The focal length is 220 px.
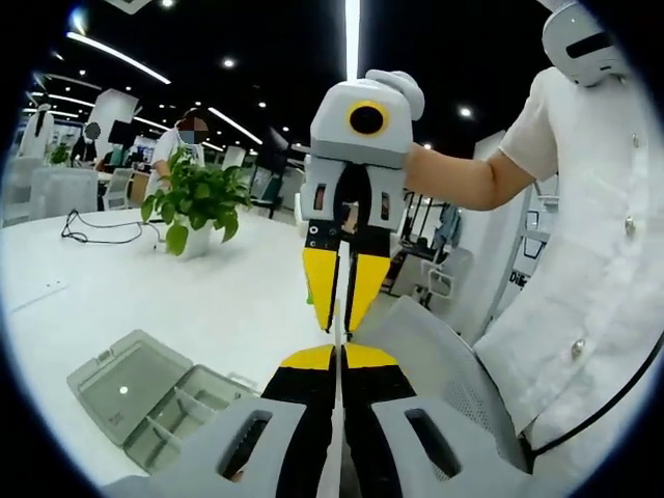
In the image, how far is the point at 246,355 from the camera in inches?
11.81

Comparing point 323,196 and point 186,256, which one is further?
point 186,256

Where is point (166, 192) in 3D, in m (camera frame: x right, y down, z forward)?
(-0.501, -0.164, 0.484)

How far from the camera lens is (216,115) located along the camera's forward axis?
3794 mm

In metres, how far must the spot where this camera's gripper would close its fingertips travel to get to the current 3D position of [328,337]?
0.337

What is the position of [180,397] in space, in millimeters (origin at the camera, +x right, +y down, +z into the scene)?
(-171, 163, 148)

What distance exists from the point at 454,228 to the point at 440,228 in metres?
0.212

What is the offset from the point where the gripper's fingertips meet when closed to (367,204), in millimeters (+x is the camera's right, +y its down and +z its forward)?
(19, -90, 41)

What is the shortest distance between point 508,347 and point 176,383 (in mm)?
333

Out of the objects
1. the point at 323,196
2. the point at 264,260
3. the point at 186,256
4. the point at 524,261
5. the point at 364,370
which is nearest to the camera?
the point at 364,370

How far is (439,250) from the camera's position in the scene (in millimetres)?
2654

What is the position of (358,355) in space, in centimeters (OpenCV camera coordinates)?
(1.0, 4.9, 9.1)

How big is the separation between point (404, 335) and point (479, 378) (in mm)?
151

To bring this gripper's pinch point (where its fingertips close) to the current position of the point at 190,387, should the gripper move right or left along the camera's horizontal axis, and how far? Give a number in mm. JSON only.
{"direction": "left", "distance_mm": 172}

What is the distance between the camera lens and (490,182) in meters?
0.282

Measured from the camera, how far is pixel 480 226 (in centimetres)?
209.9

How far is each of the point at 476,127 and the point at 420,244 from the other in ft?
6.871

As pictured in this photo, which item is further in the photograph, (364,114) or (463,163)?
(463,163)

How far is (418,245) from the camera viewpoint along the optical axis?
10.513 feet

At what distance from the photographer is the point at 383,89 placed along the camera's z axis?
0.118 metres

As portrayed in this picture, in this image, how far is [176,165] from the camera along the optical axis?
494 millimetres

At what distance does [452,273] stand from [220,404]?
266.0cm

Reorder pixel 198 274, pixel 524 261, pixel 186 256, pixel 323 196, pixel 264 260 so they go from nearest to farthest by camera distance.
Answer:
1. pixel 323 196
2. pixel 198 274
3. pixel 186 256
4. pixel 264 260
5. pixel 524 261

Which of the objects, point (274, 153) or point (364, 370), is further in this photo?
point (274, 153)

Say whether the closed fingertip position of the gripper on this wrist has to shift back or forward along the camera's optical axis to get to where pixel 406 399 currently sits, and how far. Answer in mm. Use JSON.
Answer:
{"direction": "back", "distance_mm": 59}

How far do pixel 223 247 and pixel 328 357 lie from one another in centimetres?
78.9

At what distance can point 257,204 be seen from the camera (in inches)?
72.52
